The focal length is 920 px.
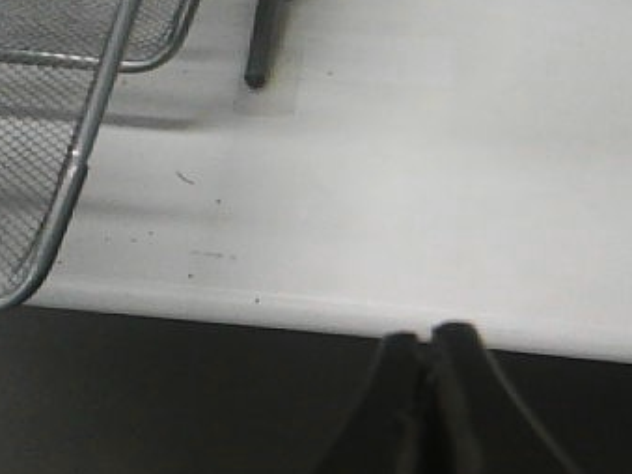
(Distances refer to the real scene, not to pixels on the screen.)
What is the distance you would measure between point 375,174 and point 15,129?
0.17m

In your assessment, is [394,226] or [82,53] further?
[82,53]

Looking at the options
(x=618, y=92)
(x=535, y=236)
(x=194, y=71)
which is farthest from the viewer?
(x=194, y=71)

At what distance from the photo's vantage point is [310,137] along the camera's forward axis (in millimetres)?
439

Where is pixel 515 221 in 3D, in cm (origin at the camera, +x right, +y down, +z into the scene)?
(9.0, -0.7, 40.9)

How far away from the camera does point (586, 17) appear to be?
0.45 m

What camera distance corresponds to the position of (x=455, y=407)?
92 mm

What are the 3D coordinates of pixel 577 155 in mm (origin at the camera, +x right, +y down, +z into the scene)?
(122, -37, 420)

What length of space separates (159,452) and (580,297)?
67.4 centimetres

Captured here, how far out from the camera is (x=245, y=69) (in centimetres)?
45.7

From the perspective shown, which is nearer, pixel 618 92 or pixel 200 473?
pixel 618 92

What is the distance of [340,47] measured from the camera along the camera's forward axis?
46.1 cm

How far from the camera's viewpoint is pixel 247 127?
44.5cm

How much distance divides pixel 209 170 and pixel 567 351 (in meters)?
0.18

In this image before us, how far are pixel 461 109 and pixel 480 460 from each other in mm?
368

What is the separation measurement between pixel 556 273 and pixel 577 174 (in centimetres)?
5.1

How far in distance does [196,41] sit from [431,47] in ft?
0.39

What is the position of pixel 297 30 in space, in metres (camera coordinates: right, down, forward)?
(-0.010, -0.106, 0.468)

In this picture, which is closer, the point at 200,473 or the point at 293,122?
the point at 293,122

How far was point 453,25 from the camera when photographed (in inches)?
18.11

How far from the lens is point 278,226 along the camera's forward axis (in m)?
0.42

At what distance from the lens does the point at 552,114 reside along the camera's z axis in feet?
1.41

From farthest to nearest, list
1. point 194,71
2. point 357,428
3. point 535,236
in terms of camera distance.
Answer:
point 194,71, point 535,236, point 357,428
